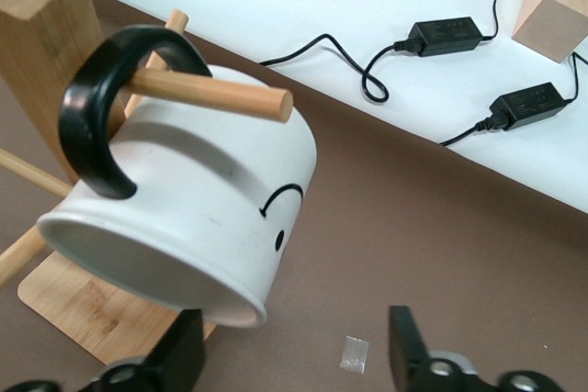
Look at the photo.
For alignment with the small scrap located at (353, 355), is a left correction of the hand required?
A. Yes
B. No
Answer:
B
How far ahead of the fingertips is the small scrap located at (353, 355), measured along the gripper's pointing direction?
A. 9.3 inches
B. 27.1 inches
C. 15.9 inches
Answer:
A
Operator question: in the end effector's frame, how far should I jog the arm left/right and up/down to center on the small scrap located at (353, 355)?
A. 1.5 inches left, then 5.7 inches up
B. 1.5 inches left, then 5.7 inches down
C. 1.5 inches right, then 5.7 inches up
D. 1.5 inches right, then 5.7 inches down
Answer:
D
